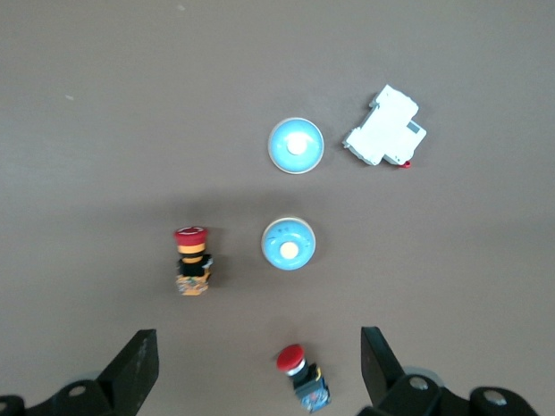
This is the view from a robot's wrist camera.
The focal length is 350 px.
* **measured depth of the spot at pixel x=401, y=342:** 0.438 m
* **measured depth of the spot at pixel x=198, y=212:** 0.423 m
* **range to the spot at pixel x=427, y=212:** 0.413 m
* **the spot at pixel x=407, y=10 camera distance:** 0.381 m
